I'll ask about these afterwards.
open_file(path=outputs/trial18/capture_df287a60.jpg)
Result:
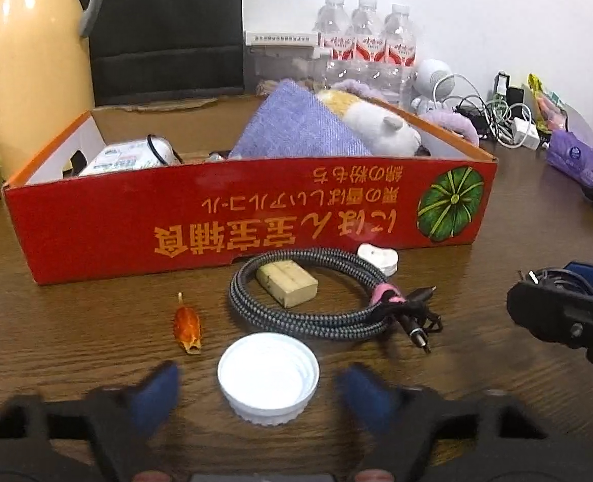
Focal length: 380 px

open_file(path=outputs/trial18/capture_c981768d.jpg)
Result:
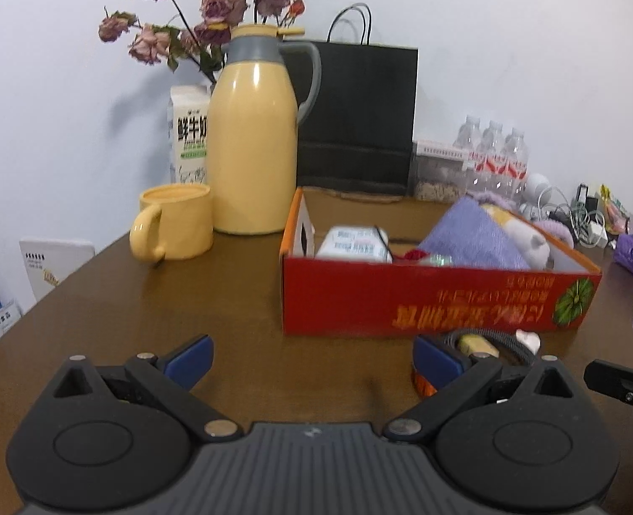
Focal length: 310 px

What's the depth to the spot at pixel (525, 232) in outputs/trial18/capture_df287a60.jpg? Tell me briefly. 31.2 centimetres, roughly.
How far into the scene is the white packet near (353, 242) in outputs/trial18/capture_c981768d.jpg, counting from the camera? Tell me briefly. I'd say 28.0 centimetres.
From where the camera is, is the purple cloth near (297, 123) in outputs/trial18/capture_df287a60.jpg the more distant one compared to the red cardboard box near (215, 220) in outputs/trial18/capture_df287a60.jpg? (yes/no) Yes.
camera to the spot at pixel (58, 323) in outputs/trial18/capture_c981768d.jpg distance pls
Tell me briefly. Around 21.6 centimetres.
